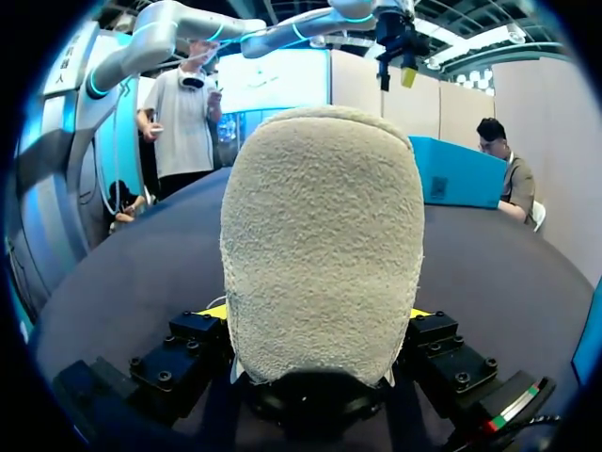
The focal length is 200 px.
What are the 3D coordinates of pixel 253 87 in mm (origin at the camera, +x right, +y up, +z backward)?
(-563, 1334, -1413)

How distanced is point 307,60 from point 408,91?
4.034ft

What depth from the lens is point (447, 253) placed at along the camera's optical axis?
20.5cm

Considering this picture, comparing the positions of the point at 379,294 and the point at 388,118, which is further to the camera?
the point at 388,118

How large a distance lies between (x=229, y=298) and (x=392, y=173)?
7.1 centimetres

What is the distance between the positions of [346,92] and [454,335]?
2.139 m

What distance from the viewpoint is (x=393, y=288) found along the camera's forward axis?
0.060 metres

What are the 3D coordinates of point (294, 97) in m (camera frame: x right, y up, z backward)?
(-0.179, 1.225, -1.509)

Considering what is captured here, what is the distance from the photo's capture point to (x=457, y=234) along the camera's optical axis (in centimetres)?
25.1

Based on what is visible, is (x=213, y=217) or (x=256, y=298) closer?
(x=256, y=298)

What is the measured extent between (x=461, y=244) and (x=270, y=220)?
276mm

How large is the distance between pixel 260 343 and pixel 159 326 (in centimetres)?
12.1

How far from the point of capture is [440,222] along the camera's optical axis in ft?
0.948

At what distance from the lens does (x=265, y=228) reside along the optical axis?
0.060m

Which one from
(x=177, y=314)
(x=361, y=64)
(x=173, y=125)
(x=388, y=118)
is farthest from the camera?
(x=388, y=118)

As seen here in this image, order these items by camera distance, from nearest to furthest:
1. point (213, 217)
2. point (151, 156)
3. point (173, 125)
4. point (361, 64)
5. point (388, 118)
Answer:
point (213, 217) → point (151, 156) → point (173, 125) → point (361, 64) → point (388, 118)

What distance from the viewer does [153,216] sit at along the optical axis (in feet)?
1.051

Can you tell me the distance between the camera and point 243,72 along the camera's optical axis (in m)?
1.323

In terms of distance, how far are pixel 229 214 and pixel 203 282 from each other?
0.136 m

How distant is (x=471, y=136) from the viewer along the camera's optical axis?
171.9 centimetres

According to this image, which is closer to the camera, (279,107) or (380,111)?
(279,107)

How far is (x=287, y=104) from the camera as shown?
1.535m

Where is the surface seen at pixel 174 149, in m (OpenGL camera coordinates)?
(-0.690, 0.406, -0.738)
